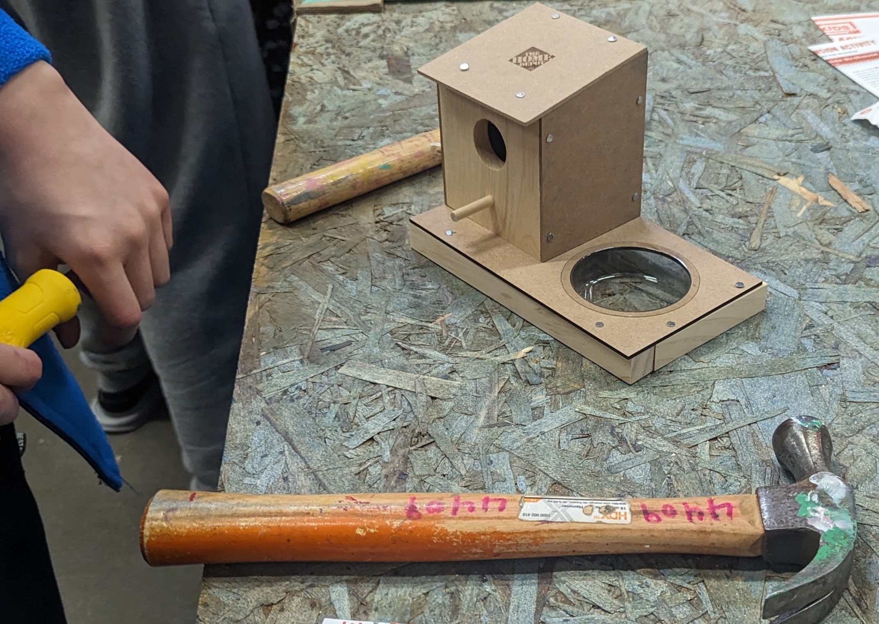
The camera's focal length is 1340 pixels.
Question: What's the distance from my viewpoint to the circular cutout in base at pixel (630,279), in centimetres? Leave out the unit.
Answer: 76

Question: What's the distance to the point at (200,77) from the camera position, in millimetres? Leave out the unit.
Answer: 838

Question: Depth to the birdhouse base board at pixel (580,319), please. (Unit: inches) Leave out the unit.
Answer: 27

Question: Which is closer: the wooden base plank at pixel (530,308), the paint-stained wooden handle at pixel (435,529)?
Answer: paint-stained wooden handle

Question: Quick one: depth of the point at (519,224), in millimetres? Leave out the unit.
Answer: 743

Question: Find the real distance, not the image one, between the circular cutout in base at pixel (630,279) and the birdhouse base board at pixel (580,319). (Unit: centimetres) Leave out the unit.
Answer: 8

